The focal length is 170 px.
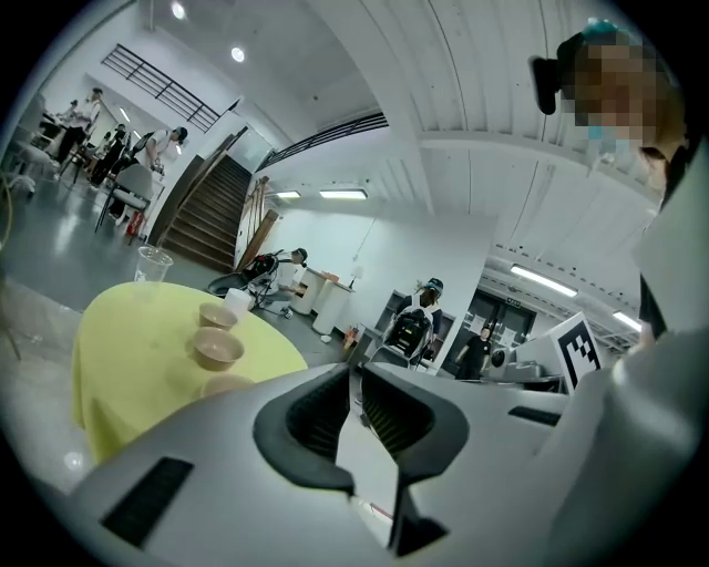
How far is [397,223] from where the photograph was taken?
2660 mm

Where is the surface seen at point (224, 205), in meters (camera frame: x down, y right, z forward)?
(-1.686, -2.821, 2.889)

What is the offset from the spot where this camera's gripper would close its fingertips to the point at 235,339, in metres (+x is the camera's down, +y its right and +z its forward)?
(0.077, -0.284, 0.219)

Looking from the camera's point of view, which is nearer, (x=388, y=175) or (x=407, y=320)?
(x=407, y=320)

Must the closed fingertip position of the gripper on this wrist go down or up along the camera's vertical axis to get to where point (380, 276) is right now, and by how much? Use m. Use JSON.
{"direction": "up", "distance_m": 0.157}

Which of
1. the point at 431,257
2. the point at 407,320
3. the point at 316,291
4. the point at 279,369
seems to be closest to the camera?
the point at 279,369

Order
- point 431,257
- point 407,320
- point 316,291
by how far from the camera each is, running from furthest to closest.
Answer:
1. point 316,291
2. point 431,257
3. point 407,320

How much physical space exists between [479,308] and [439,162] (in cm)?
357.9

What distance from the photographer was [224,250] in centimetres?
236.8

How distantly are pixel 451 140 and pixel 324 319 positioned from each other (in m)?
2.498

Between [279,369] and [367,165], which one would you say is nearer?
[279,369]

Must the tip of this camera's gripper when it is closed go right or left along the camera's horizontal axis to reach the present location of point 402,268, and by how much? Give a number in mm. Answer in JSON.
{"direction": "right", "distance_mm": 682}

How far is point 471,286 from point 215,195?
195.23 inches

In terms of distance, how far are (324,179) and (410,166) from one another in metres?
2.014

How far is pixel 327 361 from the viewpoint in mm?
1523

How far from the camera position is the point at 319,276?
2.650 m

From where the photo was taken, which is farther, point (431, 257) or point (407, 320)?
point (431, 257)

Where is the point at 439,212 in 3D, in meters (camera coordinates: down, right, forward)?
(-1.114, 1.317, 2.341)

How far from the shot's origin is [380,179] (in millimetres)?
2491

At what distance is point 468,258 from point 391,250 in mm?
1109

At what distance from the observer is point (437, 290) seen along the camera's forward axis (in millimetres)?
1492

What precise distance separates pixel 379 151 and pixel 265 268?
200.5 centimetres

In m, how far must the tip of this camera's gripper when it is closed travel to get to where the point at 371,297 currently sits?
2.341

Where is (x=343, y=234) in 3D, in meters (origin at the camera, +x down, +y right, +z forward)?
(-0.959, -0.213, 3.187)

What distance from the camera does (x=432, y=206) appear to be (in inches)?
87.66

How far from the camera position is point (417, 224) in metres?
2.470

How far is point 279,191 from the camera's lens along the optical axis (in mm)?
4513
